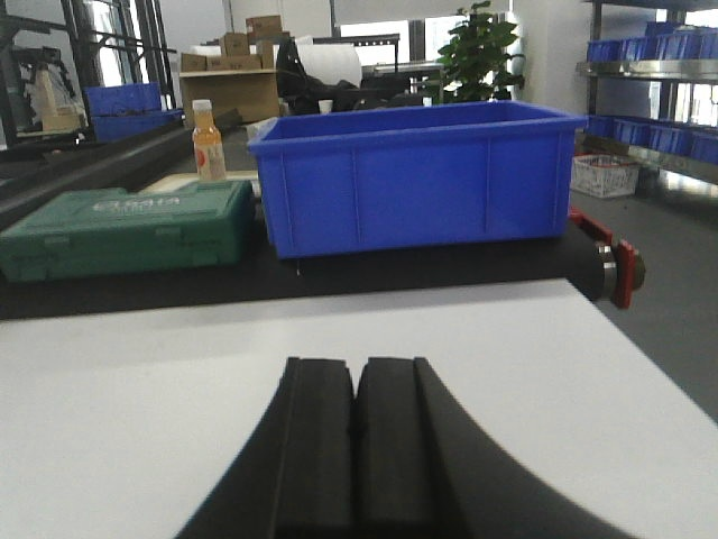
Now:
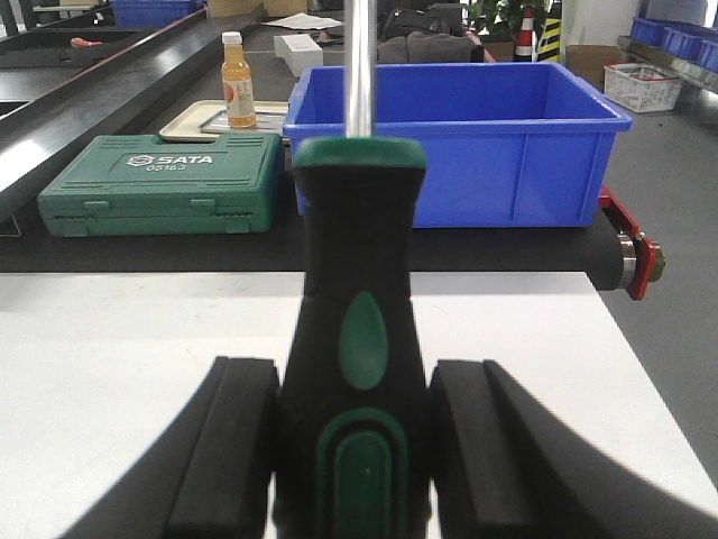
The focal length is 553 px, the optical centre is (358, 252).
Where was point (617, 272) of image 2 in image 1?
[599, 280]
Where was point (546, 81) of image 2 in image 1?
[505, 120]
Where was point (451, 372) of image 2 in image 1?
on the gripper
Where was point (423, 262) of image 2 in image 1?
[399, 279]
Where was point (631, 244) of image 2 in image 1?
[608, 250]
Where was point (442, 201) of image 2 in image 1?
[413, 217]
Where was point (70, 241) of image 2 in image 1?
[27, 286]
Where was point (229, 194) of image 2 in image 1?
[195, 223]
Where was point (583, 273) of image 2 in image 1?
[565, 279]
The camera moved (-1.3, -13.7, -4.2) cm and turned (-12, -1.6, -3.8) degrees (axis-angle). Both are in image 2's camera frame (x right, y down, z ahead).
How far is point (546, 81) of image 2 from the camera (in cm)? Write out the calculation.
Same point in image 1: (505, 120)
Lens distortion: small
Corrected for the turn = (505, 120) rotated by (12, 1.6, 3.8) degrees = (547, -1)
Parallax in y = -1 - 81 = -82 px
Pixels from centre = -1 - 252 = -253 px
Depth = (focal length · move down - pixels from centre · move ahead) / parallax = (553 · (-13.7) - (-253) · (-4.2)) / (-82) = (-7576.1 - 1062.6) / (-82) = -8638.7 / (-82) = 105.4 cm
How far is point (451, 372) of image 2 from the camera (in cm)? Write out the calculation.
Same point in image 1: it moves with the camera, so can't triangulate
Depth by eye ≈ 10.5 cm
